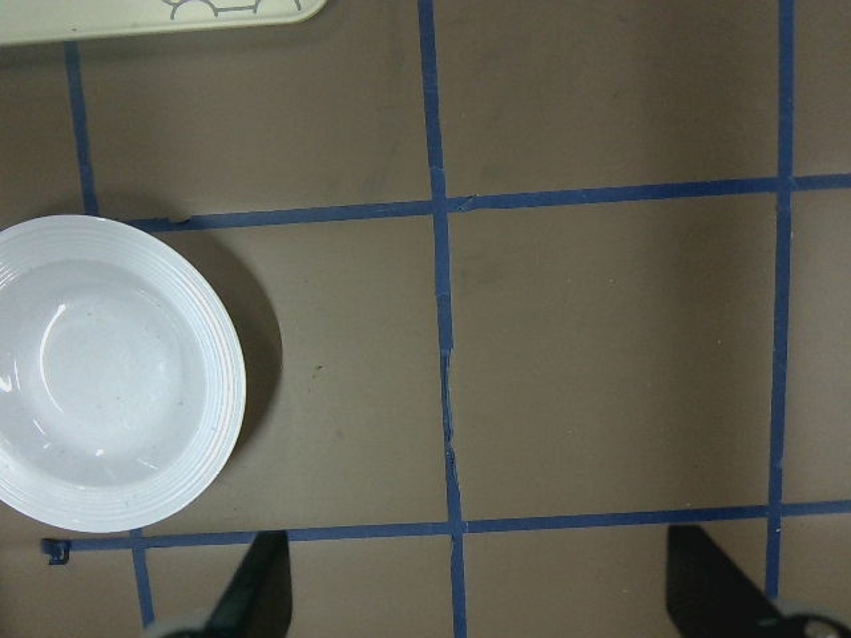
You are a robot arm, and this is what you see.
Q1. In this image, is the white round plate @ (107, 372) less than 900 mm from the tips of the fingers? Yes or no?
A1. Yes

